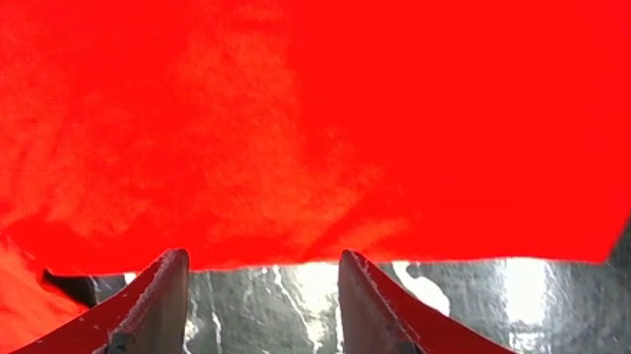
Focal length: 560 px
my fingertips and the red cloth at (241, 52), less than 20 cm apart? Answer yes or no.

yes

